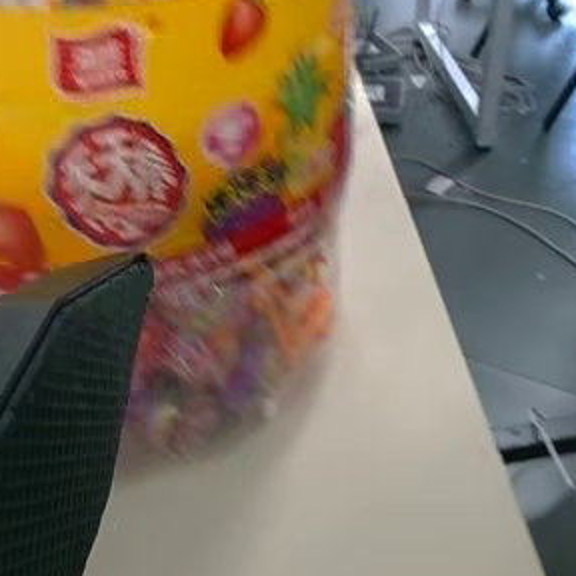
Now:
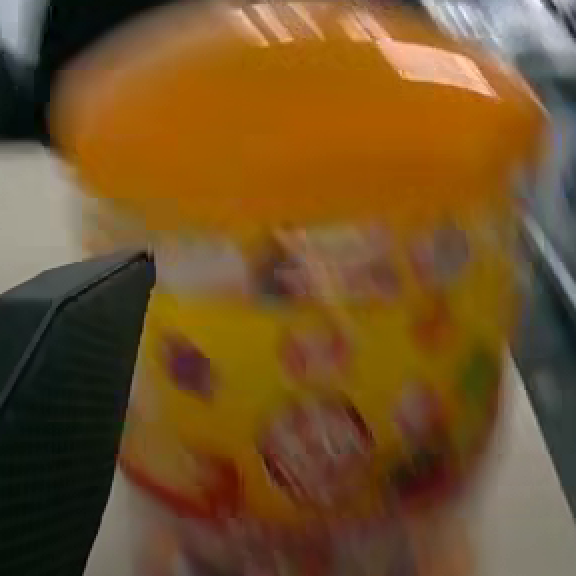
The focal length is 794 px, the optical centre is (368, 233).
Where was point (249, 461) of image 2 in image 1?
[41, 207]
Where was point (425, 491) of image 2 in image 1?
[258, 228]
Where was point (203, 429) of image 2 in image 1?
out of view
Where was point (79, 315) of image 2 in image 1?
on the gripper
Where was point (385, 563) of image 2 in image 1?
[226, 312]
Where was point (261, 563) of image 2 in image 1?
hidden
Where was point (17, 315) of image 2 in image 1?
on the gripper
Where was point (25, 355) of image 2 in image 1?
on the gripper
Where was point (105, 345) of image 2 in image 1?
on the gripper
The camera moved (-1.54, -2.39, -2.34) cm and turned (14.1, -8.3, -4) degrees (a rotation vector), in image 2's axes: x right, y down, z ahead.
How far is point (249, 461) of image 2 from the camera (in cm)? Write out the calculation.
Same point in image 1: (41, 207)
Lens distortion: small
Without the rotation = (41, 207) rotated by (-14.1, 8.3, 4) degrees = (160, 383)
Parallax in x = 160 - 249 = -89 px
Pixels from centre = 160 - 368 = -208 px
Depth = (focal length × move right - pixels from centre × move ahead) / parallax = (794 × (-1.54) - (-208) × (-2.34)) / (-89) = (-1222.76 - 486.72) / (-89) = -1709.48 / (-89) = 19.2 cm
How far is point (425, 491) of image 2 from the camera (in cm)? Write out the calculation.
Same point in image 1: (258, 228)
Lens distortion: small
Without the rotation = (258, 228) rotated by (-14.1, 8.3, 4) degrees = (366, 423)
Parallax in y = 423 - 491 = -68 px
Pixels from centre = 423 - 233 = 190 px
Depth = (focal length × move down - pixels from centre × move ahead) / parallax = (794 × (-2.39) - 190 × (-2.34)) / (-68) = (-1897.66 - (-444.6)) / (-68) = -1453.06 / (-68) = 21.4 cm
